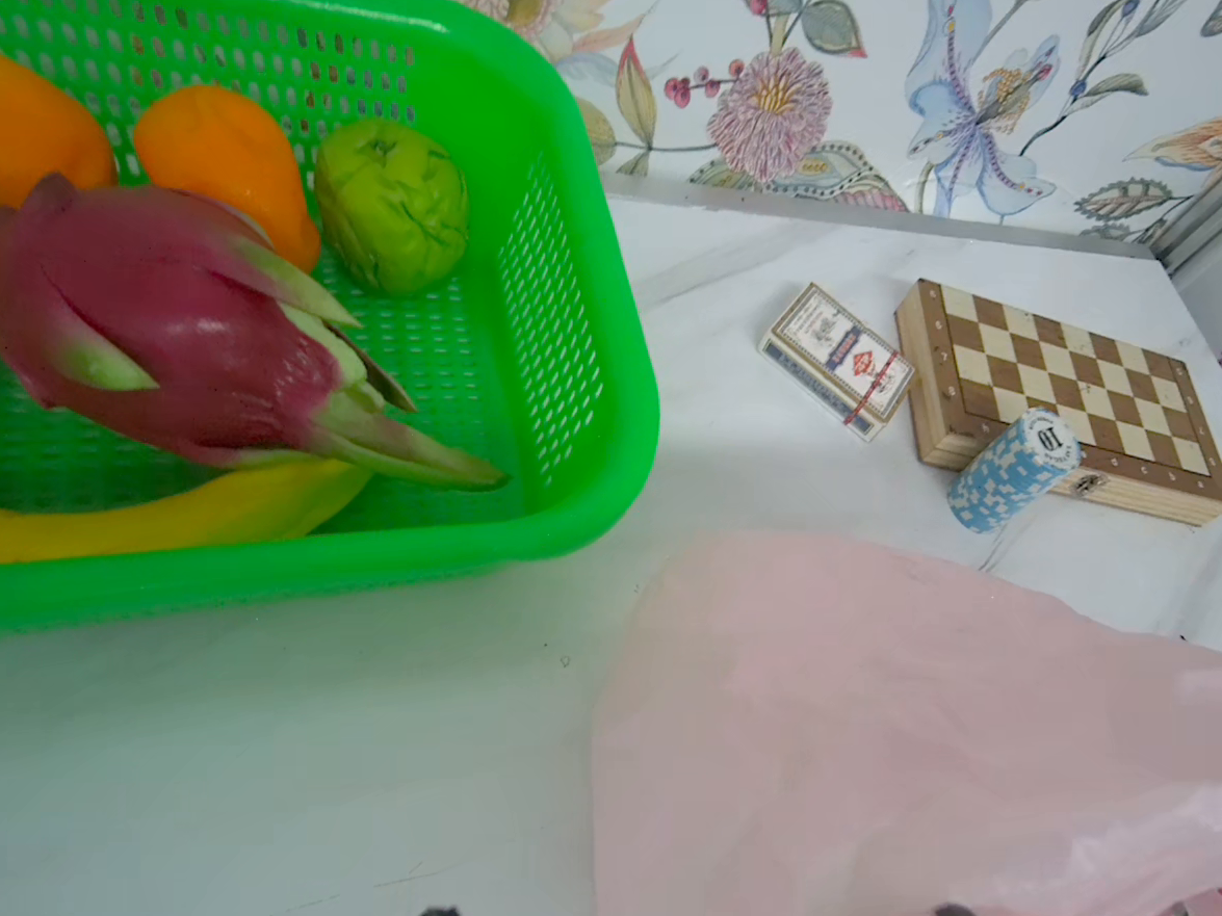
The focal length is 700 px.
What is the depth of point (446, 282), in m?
0.37
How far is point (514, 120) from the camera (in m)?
0.33
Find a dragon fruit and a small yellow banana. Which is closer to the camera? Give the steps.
Dragon fruit: at (134, 299), depth ≈ 22.7 cm
Small yellow banana: at (265, 503), depth ≈ 26.5 cm
Comparison: 22.7 < 26.5
Closer to the camera: dragon fruit
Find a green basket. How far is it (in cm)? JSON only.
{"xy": [515, 351], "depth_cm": 35.1}
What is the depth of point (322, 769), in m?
0.27
